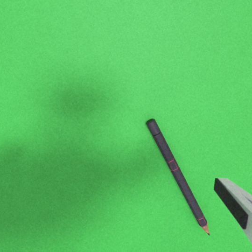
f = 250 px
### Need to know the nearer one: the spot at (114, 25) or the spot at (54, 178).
Of the spot at (114, 25) and the spot at (54, 178), the lower depth value goes to the spot at (114, 25).

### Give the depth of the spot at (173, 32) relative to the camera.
From where the picture was taken, the spot at (173, 32) is about 7.5 inches away.

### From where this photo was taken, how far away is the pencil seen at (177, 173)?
Relative to the camera, the pencil seen at (177, 173) sits at a depth of 8.5 inches.

